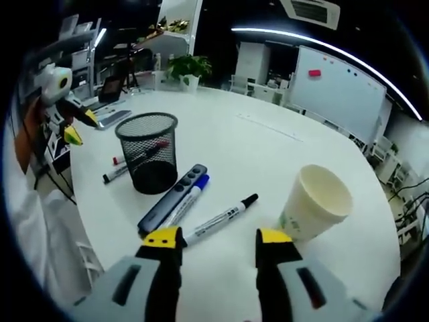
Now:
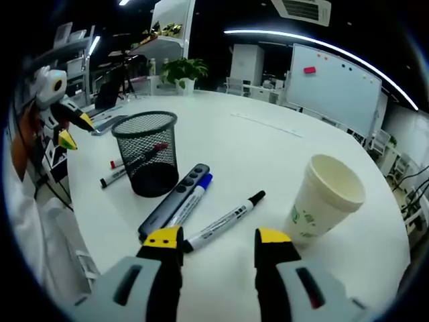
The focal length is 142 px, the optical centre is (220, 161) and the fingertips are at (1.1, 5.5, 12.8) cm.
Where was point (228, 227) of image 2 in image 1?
[220, 227]
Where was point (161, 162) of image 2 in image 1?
[161, 161]
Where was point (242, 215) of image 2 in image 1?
[234, 215]
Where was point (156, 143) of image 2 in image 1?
[157, 142]
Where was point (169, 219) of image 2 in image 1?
[166, 216]
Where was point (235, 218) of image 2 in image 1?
[227, 218]
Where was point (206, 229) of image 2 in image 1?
[200, 227]
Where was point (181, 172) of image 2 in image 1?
[179, 171]
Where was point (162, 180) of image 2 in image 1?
[162, 178]
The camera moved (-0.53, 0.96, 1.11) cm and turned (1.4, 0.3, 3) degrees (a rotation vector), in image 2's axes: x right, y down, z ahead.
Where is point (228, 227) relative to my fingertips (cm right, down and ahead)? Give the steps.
Same point in image 1: (220, 227)
Lens distortion: small
With the camera's turn undone = (220, 227) rotated by (-1.4, -0.3, -3) degrees = (223, 231)
Parallax in x = 223 - 228 = -5 px, too small to triangulate
Estimated depth ~ 15.2 cm
Right of the camera ~ 0.9 cm
Down from the camera ~ 7.8 cm
From the fingertips = (right, down, depth) - fingertips = (0.9, 7.8, 15.2) - (1.1, 5.5, 12.8) = (-0.2, 2.3, 2.4) cm
Between the fingers? no
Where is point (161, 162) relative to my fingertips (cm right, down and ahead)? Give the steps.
Same point in image 1: (161, 161)
Lens distortion: small
With the camera's turn undone = (161, 161) rotated by (-1.4, -0.3, -3) degrees = (160, 168)
Parallax in y = 168 - 162 = 6 px, too small to triangulate
Estimated depth ~ 16.6 cm
Right of the camera ~ -7.4 cm
Down from the camera ~ 0.2 cm
From the fingertips = (right, down, depth) - fingertips = (-7.4, 0.2, 16.6) - (1.1, 5.5, 12.8) = (-8.5, -5.3, 3.8) cm
Between the fingers? no
